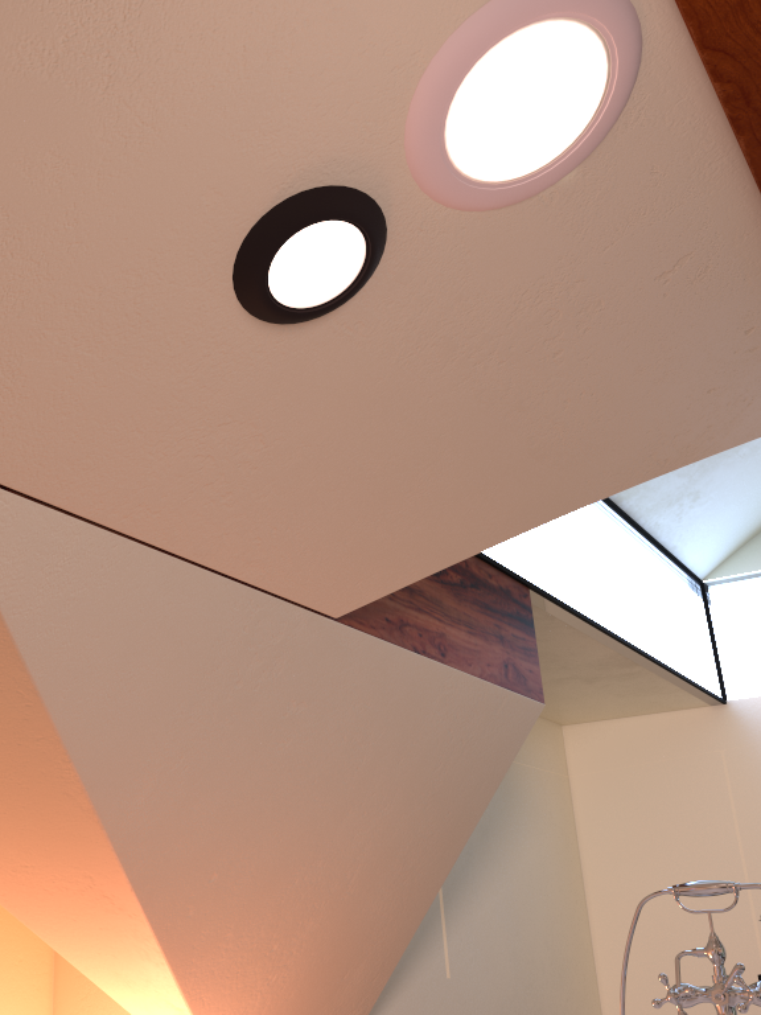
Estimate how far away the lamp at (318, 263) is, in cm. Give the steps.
Opposite edges: (237, 253), (383, 253)
Physical span ≈ 20.4 cm
Apparent span = 383 - 237 = 146 px
Focal length ≈ 1170 px
Distance from the camera = focal length × physical span / apparent span = 1170 × 20.4 / 146 = 163.5 cm
